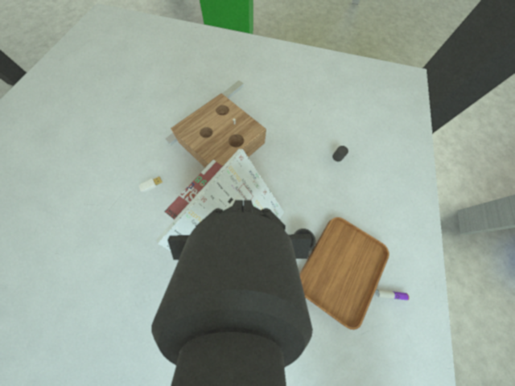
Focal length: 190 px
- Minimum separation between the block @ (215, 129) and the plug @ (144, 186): 7.0 cm
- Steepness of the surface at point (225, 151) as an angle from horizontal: 0 deg
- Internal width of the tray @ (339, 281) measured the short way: 9.7 cm
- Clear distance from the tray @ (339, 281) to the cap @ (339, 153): 11.5 cm
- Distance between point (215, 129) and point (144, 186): 15.8 cm
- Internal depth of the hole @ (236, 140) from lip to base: 2.5 cm
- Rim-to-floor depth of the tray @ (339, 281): 1.0 cm
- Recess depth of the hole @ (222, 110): 2.0 cm
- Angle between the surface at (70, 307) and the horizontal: 0 deg
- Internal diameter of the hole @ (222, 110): 2.5 cm
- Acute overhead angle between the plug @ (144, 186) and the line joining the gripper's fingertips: 31 deg
